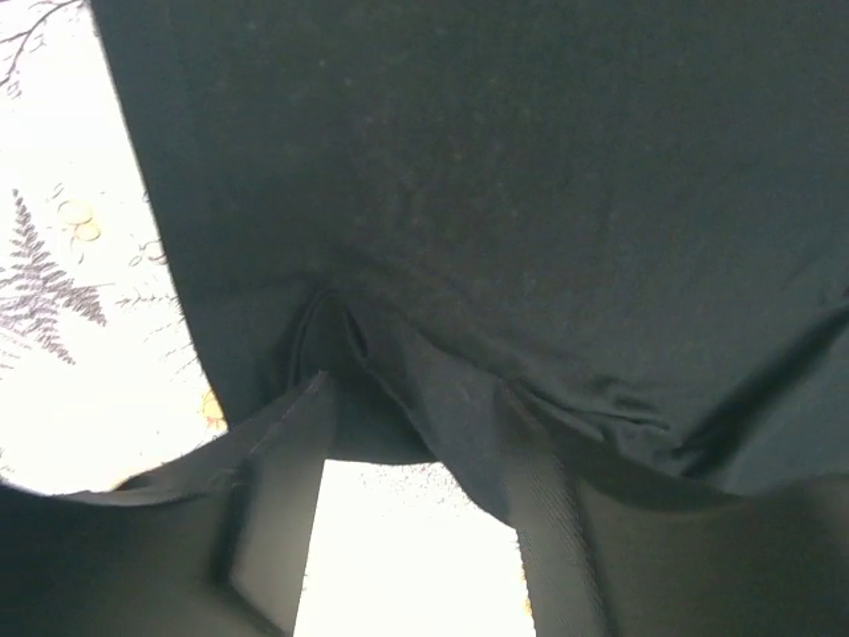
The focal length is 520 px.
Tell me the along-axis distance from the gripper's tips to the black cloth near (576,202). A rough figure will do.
9 cm

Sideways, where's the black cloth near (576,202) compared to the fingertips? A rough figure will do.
7 cm right

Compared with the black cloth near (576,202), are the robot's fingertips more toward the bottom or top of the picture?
bottom

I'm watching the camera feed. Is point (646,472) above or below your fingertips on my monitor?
below

